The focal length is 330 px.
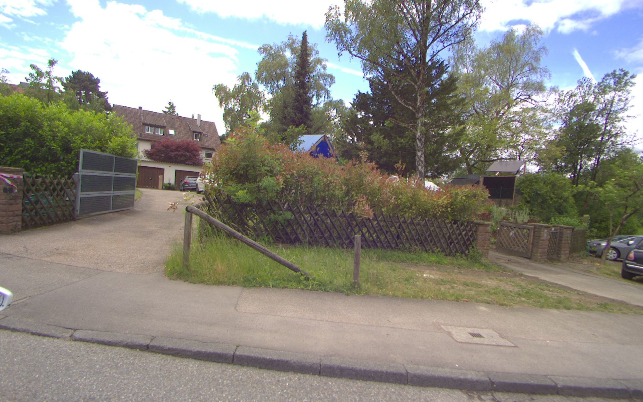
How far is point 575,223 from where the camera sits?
47.5ft

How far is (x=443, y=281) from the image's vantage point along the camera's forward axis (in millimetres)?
6546

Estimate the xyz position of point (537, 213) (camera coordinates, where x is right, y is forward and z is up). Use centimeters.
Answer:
(1079, 1659, -15)

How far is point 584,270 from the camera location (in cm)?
1077

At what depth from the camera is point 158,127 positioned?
4717cm

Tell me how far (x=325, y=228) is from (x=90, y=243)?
4939 millimetres

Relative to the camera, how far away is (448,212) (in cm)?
973

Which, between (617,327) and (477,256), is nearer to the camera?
(617,327)

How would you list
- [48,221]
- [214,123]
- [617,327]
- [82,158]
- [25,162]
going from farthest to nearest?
[214,123], [25,162], [82,158], [48,221], [617,327]

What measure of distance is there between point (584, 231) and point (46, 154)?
1926 cm

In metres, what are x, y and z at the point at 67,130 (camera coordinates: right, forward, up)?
(-7.29, 9.43, 2.19)

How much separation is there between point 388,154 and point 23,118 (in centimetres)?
1500

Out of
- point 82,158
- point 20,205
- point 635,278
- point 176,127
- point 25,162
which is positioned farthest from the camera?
point 176,127

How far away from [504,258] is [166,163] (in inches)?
1639

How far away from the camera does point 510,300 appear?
19.4ft

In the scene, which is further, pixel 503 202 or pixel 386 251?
pixel 503 202

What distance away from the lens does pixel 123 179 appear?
1082cm

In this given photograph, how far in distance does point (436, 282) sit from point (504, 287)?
1.84m

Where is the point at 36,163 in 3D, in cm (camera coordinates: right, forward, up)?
(-826, 953, 127)

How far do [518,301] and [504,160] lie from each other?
2029 cm

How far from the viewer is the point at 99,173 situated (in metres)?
9.37

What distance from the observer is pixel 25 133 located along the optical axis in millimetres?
9337

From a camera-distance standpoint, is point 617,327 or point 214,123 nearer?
point 617,327
